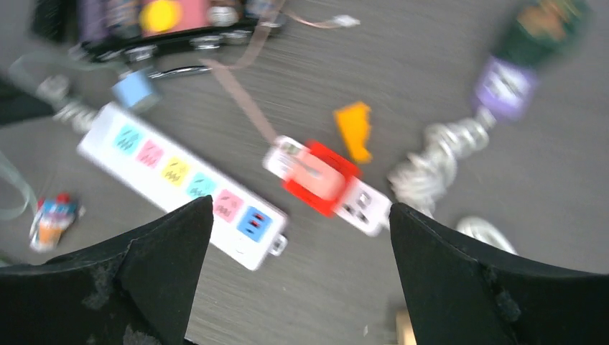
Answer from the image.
how far ahead of the gripper tips is the red cube adapter at pixel (x=319, y=176) along its axis
In cm, please.
Answer:
8.5 centimetres or so.
How far does the red cube adapter at pixel (x=319, y=176) sit to either side of the jaws in cm?
Answer:
Something like 1.4 centimetres right.
